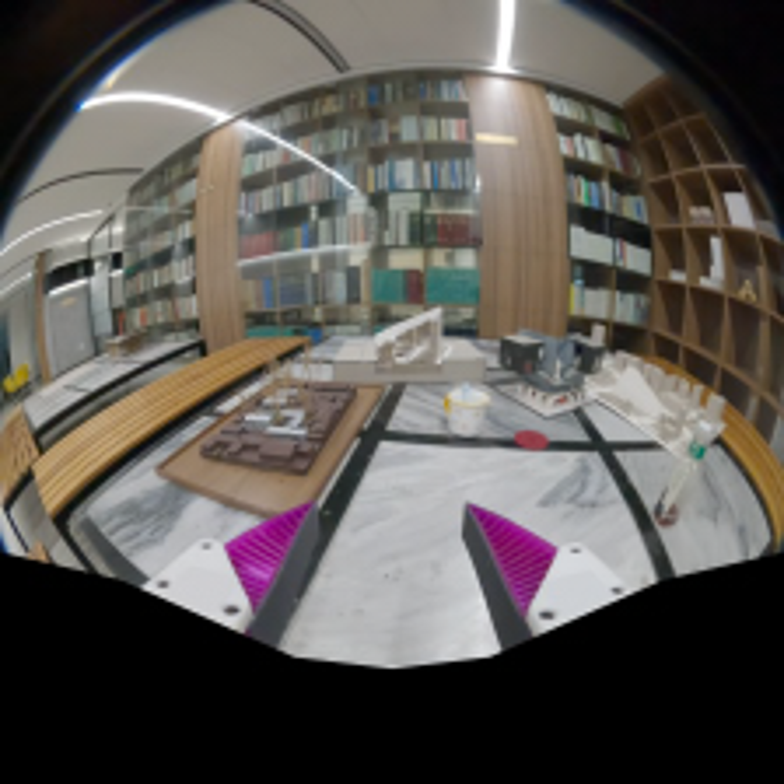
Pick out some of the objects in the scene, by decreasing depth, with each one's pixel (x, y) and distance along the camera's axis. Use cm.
- wooden bookshelf: [355, 194]; 217.9 cm
- white architectural model: [414, 341]; 116.6 cm
- red round lid: [530, 439]; 69.5 cm
- brown architectural model: [285, 428]; 69.0 cm
- wooden tray: [267, 495]; 53.4 cm

